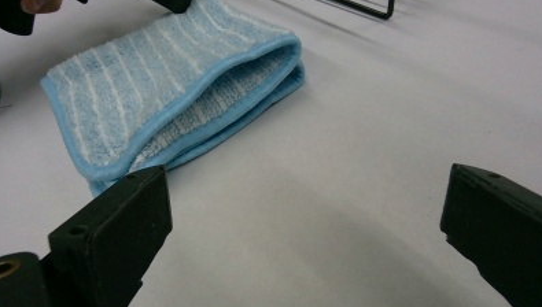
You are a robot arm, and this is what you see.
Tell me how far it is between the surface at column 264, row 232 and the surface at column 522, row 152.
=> 13.3 centimeters.
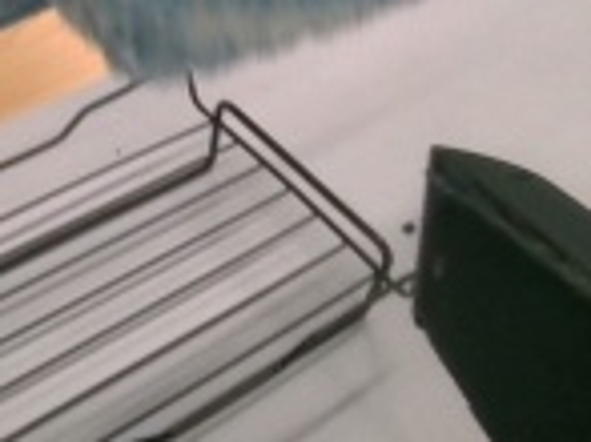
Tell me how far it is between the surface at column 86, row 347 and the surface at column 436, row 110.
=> 23.7 centimeters.
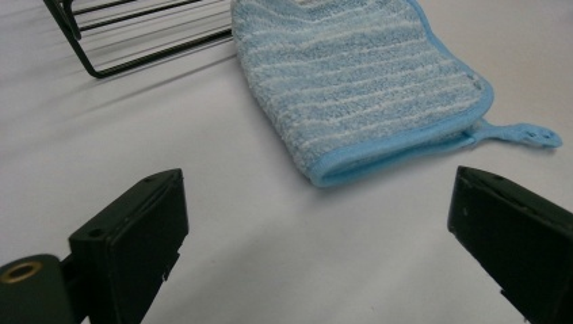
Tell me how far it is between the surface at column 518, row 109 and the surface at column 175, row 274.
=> 24.1 centimeters.
